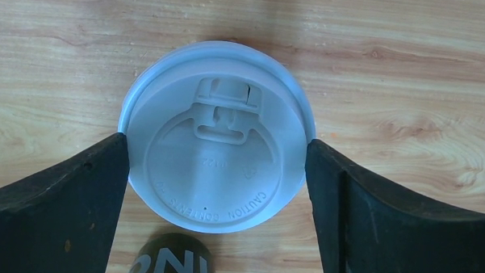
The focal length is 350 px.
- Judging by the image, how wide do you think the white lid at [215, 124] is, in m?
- Around 0.078 meters, I'd say.
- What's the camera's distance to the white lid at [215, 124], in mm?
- Its depth is about 140 millimeters.
